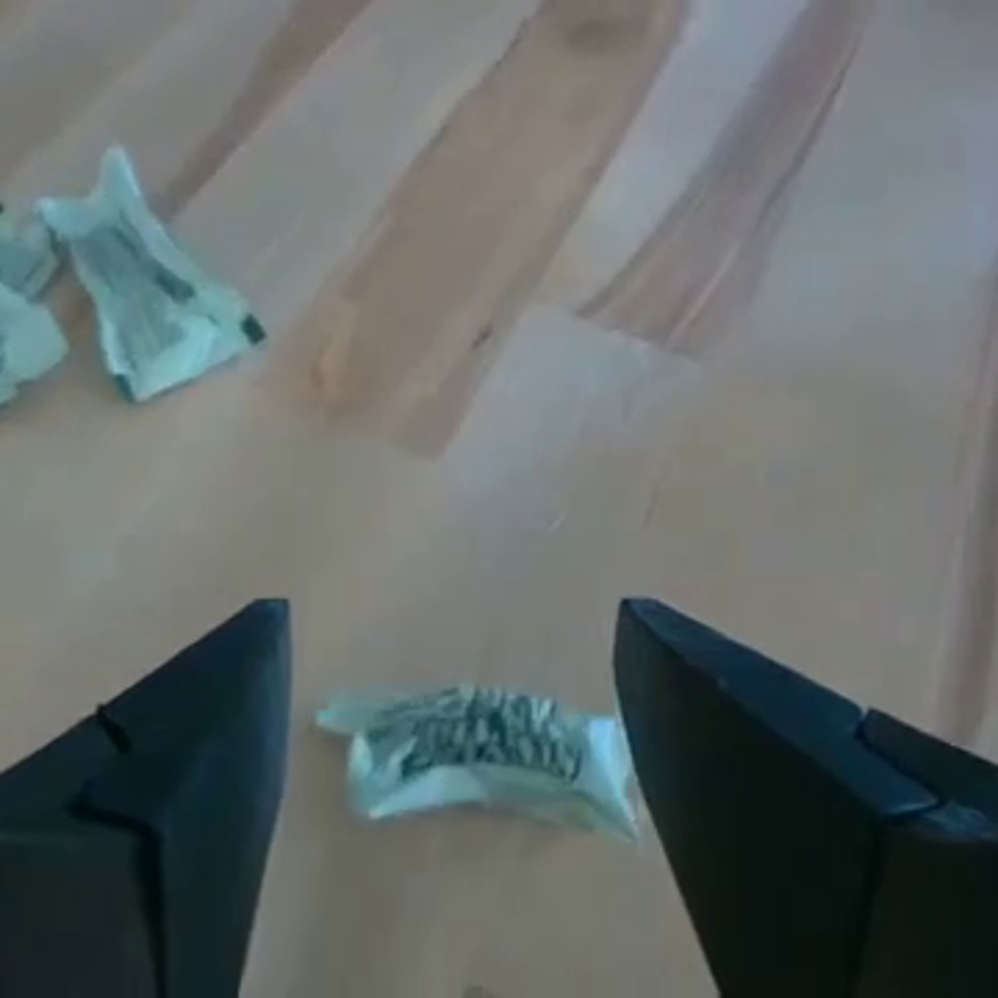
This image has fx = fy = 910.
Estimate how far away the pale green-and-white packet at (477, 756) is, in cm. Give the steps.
Actual span ≈ 1.7 cm
Opposite edges: (474, 802), (483, 688)
Apparent span = √((483 - 474)² + (802 - 688)²) = 114 px
Depth = focal length · actual span / apparent span = 910 · 1.7 / 114 = 13.6 cm
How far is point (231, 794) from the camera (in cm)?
7.7
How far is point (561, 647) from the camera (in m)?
0.156
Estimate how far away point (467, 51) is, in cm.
24.8
